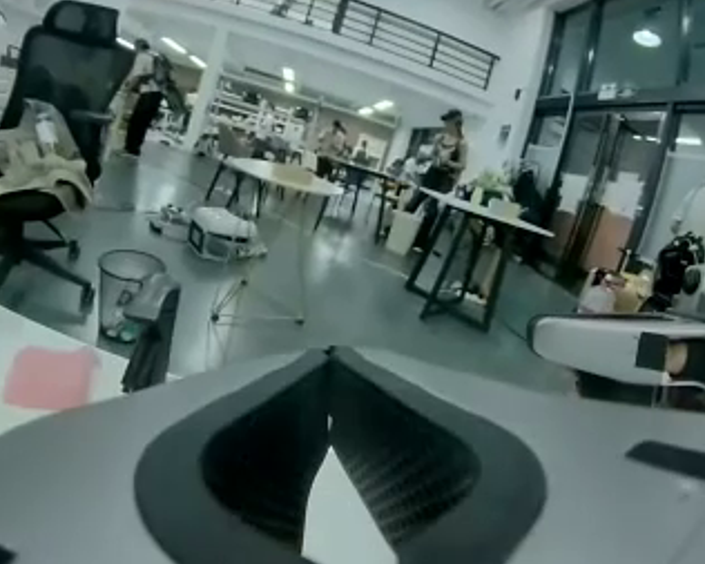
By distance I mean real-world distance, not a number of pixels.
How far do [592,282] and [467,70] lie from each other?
5.025 meters

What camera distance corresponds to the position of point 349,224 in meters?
4.034

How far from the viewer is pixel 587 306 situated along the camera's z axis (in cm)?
270.0

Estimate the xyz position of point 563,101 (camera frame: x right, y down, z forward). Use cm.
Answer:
(342.5, -262.9, 434.2)

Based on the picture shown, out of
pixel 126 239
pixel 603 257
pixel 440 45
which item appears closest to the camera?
pixel 126 239

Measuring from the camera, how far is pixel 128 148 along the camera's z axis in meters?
3.548

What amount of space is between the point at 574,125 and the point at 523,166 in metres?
1.029

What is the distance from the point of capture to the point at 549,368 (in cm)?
203.9

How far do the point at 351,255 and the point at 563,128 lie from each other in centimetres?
413.7

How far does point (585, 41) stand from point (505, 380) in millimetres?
5514

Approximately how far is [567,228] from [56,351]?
5.265 m

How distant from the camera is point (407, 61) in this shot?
5.203 metres

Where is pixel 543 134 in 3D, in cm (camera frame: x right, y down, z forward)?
(325.0, -227.0, 486.3)

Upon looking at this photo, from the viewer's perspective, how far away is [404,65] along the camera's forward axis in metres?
5.229

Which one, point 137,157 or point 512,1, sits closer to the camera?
point 137,157

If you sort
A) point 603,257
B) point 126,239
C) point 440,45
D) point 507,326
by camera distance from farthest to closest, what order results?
1. point 440,45
2. point 603,257
3. point 507,326
4. point 126,239

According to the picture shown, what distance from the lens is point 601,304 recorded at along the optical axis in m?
2.603

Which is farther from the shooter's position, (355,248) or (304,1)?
(304,1)

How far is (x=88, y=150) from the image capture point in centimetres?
102.5

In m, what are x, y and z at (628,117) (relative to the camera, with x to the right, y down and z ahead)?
(3.601, -1.839, 3.313)

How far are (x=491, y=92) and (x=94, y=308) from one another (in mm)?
7047

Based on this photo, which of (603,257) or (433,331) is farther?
(603,257)

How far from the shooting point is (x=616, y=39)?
339.1cm
